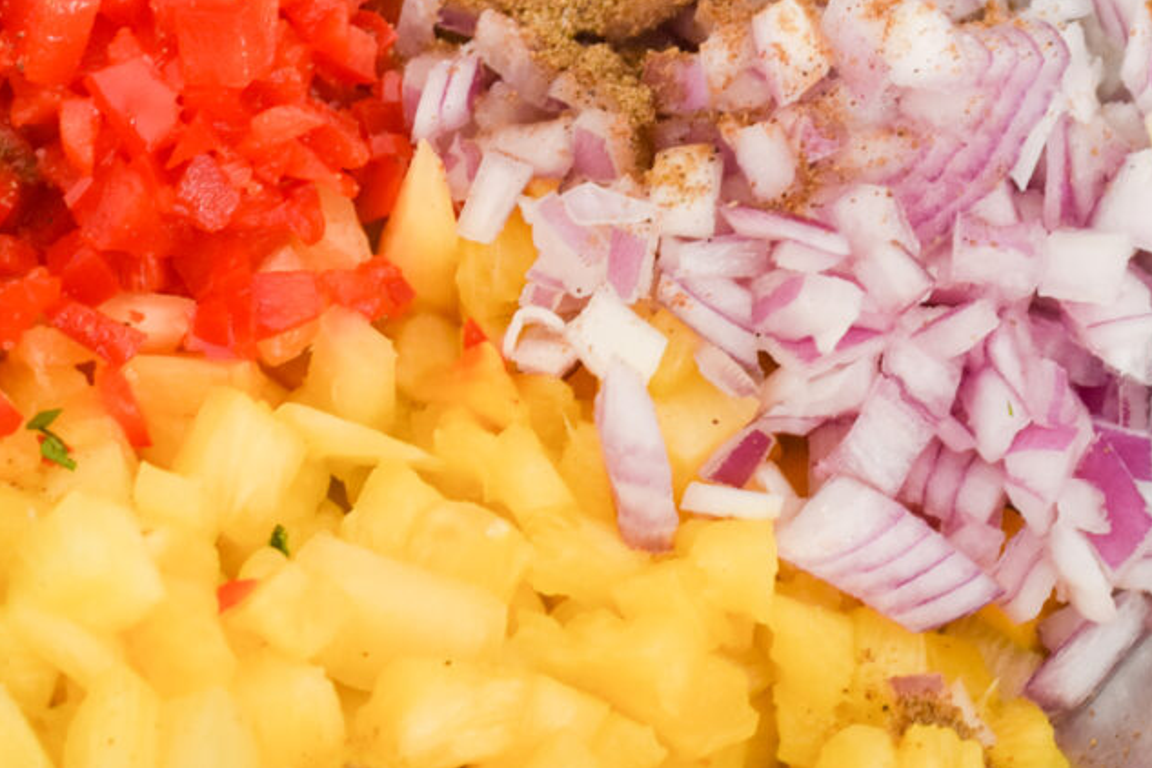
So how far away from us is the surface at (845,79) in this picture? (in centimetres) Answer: 25.6 centimetres
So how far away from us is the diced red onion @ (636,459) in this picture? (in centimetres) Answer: 24.4 centimetres
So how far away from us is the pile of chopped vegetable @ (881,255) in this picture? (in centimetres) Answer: 24.9 centimetres
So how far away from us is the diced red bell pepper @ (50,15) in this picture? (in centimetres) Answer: 24.8 centimetres
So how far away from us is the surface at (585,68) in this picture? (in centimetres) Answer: 26.1 centimetres
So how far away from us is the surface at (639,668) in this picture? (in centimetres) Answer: 23.0 centimetres
